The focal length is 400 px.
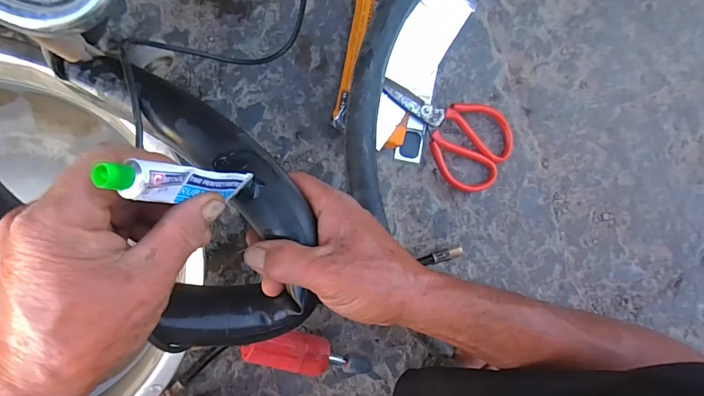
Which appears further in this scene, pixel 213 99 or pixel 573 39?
pixel 573 39

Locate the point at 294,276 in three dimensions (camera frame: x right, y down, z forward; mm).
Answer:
(-35, 48, 245)

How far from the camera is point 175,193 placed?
0.215 metres

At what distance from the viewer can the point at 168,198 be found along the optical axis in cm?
21.1

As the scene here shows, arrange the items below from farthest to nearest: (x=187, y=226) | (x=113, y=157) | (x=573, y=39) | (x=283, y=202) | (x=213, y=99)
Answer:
(x=573, y=39)
(x=213, y=99)
(x=283, y=202)
(x=187, y=226)
(x=113, y=157)

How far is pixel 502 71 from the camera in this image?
1.638 ft

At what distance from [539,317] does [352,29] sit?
0.343 m

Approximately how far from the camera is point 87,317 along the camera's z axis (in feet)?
0.593

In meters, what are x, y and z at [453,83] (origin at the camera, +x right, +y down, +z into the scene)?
(0.122, -0.138, 0.484)

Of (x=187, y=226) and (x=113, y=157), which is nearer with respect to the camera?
(x=113, y=157)

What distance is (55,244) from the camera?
176mm

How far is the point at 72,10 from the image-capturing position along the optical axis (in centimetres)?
20.1

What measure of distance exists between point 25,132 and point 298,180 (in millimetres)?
301

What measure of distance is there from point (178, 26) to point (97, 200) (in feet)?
1.064

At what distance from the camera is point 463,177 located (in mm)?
492

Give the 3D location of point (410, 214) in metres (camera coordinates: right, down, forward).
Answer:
(0.070, 0.020, 0.483)

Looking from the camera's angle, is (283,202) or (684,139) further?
(684,139)

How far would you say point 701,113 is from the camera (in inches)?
21.08

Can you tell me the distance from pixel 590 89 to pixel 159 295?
21.26 inches

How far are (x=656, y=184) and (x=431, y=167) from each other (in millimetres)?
308

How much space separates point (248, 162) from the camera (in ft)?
0.885

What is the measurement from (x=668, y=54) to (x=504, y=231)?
31.5 cm

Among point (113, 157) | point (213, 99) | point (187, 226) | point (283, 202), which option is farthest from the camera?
point (213, 99)
